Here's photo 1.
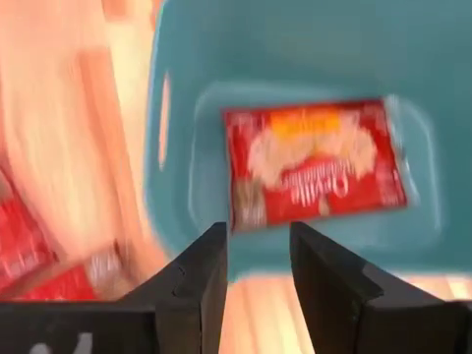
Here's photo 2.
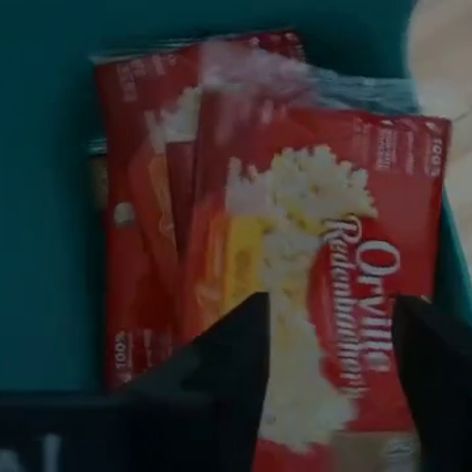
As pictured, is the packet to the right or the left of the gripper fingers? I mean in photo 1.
right
